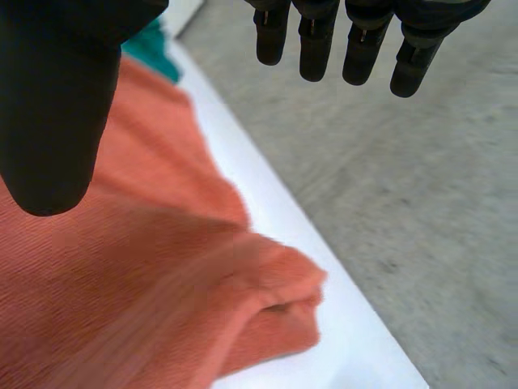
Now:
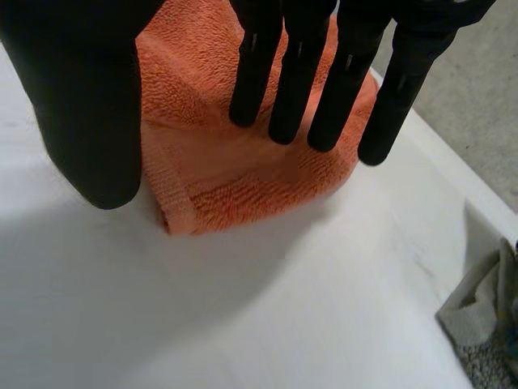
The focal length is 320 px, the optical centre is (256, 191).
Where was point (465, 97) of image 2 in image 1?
[434, 331]
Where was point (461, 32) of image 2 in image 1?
[430, 274]
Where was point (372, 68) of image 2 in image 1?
[353, 281]
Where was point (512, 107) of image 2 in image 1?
[474, 352]
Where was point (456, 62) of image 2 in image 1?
[426, 298]
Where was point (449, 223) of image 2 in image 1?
out of view
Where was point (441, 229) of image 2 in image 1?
out of view
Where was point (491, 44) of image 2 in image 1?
[454, 292]
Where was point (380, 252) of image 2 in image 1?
out of view
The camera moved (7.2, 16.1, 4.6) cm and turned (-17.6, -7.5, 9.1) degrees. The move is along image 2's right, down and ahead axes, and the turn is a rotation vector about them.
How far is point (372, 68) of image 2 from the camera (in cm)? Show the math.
Same point in image 1: (353, 281)
Lens distortion: small
With the camera's turn undone = (353, 281) rotated by (17.6, 7.5, -9.1) degrees = (403, 163)
Shift in y = 163 - 68 = 95 px
Pixels from centre = 163 - 191 = -28 px
Depth = (focal length * move down - pixels from centre * move ahead) / shift = (320 * 16.1 - (-28) * 4.6) / 95 = (5152 - (-128.8)) / 95 = 5280.8 / 95 = 55.6 cm
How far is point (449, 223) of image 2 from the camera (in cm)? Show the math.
Same point in image 1: out of view, so can't triangulate
Depth ≈ 28.2 cm
